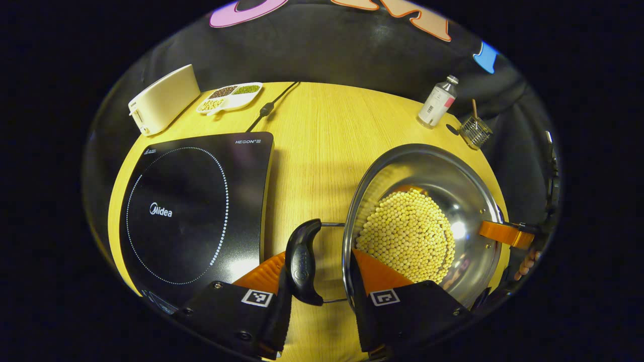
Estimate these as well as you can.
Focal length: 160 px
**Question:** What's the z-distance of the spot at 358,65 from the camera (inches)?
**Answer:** 12.8 inches

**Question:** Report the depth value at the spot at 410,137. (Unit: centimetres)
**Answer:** 29.7 centimetres

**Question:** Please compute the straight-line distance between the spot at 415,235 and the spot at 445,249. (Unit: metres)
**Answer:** 0.068 metres

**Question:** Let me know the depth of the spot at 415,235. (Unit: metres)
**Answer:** 0.182 metres

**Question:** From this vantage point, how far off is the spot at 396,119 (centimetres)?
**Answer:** 32.4 centimetres

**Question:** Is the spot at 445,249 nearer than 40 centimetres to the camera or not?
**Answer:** Yes

